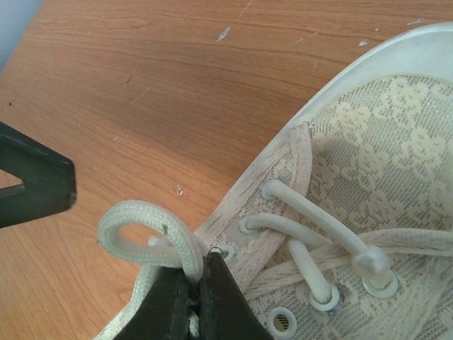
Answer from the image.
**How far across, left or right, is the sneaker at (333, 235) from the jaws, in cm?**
Right by 4.4 centimeters.

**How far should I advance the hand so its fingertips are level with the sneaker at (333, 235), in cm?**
1.0 centimeters.

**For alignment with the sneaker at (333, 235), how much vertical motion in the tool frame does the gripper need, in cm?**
Up by 0.6 centimeters.

